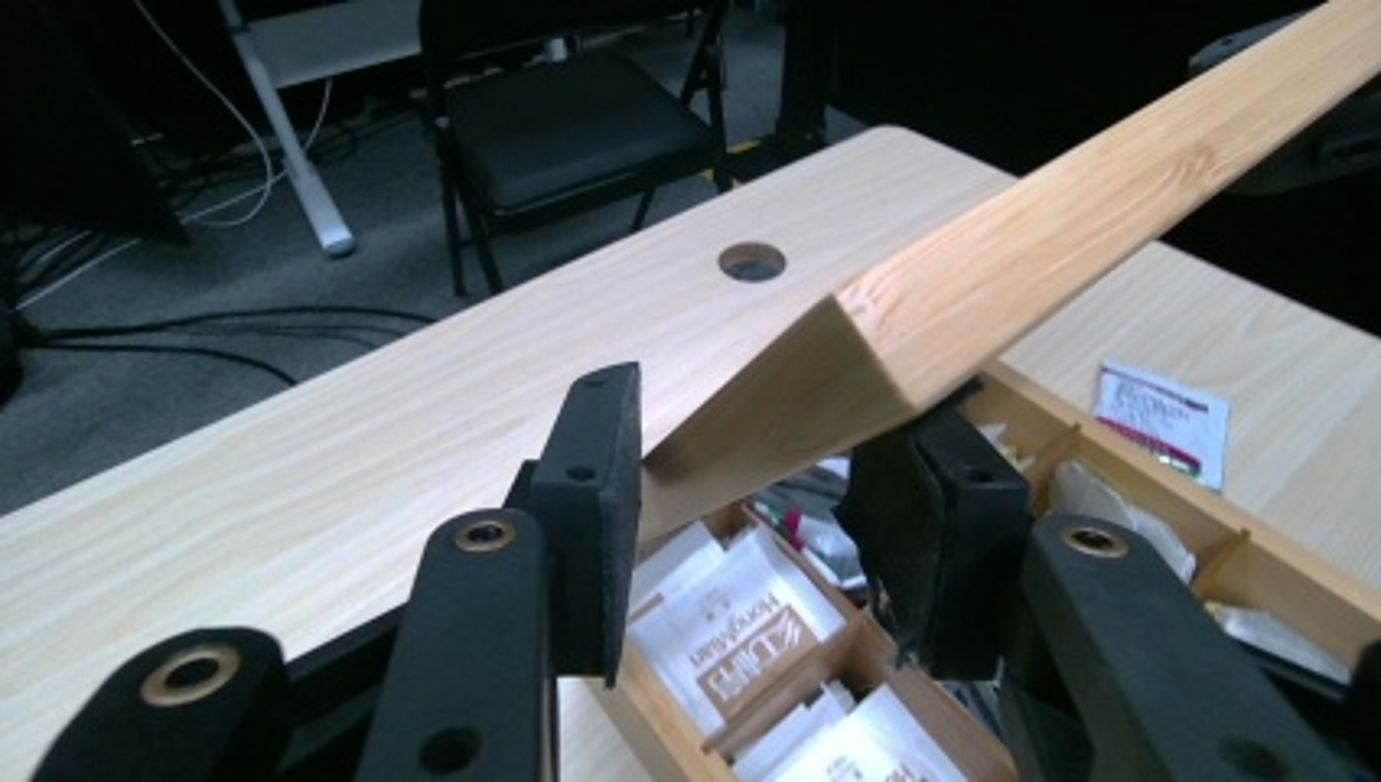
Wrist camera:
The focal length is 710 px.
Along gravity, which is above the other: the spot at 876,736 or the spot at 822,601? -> The spot at 822,601 is higher.
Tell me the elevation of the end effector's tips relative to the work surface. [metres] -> The tips are 0.223 m up.
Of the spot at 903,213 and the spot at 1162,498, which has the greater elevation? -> The spot at 1162,498 is higher.
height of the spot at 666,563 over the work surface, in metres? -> Its height is 0.069 m.
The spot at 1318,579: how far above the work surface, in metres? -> It's 0.073 m up.
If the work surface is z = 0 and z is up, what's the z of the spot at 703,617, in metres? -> Its height is 0.066 m.
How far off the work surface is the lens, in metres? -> It's 0.308 m up.
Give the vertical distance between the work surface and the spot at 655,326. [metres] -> It's 0.000 m up.
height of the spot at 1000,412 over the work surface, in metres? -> It's 0.060 m up.
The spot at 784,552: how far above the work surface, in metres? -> Its height is 0.074 m.
